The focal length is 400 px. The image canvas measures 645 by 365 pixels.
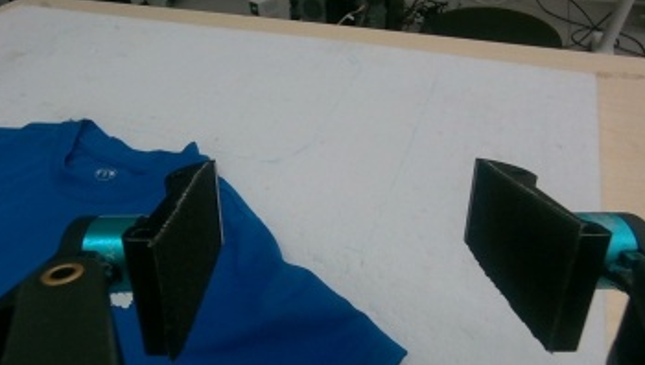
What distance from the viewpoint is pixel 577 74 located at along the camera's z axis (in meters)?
0.355

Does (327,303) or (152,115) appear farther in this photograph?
(152,115)

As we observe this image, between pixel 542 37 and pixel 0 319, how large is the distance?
3.447 feet

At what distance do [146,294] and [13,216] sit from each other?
0.272m

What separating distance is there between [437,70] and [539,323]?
1.077 feet

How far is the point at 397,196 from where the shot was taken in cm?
26.5

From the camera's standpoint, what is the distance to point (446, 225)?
9.65 inches

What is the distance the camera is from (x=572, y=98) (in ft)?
1.085

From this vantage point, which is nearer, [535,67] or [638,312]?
[638,312]

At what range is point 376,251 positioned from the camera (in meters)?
0.235

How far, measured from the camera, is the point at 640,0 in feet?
6.171

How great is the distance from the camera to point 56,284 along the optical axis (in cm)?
6.0

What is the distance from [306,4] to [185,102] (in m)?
1.386

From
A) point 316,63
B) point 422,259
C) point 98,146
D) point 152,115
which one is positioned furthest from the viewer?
point 316,63

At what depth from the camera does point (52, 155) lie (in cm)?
31.4

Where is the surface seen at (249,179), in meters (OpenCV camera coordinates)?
(-0.052, -0.002, 0.286)

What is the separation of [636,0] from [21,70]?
2.381m

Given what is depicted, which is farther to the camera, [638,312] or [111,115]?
[111,115]

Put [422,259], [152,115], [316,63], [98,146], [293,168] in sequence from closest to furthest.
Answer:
[422,259]
[293,168]
[98,146]
[152,115]
[316,63]

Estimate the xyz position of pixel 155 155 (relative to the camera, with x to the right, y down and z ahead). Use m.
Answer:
(-0.130, -0.021, 0.306)

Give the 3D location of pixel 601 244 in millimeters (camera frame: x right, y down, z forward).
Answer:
(48, 11, 71)

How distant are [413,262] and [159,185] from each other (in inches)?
6.99

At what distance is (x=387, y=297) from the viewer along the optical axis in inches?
8.39
